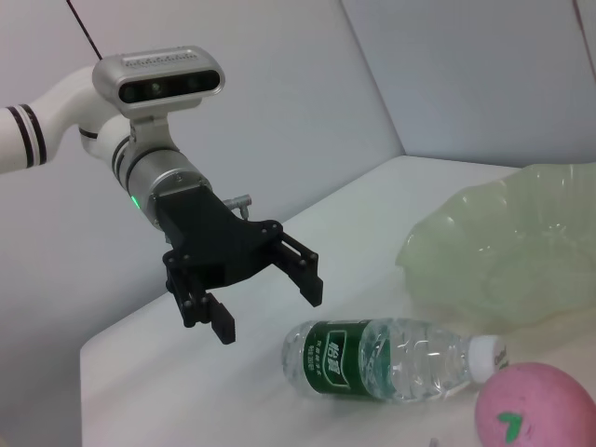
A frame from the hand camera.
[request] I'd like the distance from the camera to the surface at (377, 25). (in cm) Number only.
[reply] 83.8
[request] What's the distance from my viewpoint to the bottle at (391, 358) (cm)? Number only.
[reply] 40.9
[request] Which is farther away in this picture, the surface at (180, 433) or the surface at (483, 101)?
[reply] surface at (483, 101)
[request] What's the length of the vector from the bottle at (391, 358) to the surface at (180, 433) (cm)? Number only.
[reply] 23.3
